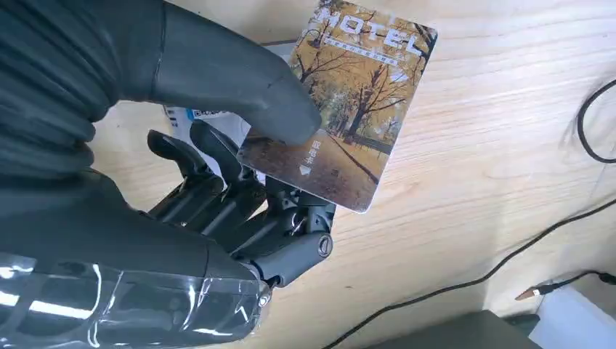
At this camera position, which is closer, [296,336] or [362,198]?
[362,198]

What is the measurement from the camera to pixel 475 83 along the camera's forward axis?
0.250 metres

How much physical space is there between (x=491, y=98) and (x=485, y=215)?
0.140m

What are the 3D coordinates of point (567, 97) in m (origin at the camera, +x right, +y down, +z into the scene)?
(0.237, -0.073, 0.284)

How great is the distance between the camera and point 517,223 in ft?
1.203

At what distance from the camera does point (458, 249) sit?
36.0 centimetres

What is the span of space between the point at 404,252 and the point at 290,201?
245mm

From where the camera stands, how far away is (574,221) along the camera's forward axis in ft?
1.312

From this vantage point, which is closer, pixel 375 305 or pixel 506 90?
pixel 506 90

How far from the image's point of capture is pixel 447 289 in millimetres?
391

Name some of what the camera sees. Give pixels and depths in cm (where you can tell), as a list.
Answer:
- MOTEL card (352,108): 12.8 cm
- QR label (190,115)

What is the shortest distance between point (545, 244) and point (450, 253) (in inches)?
6.16

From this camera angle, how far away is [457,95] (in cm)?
25.2

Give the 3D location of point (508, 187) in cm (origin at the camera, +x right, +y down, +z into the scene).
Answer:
(21.0, 1.2, 32.9)

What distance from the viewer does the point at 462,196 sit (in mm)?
315

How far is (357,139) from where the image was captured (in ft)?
0.412

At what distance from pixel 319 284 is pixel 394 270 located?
3.44 inches
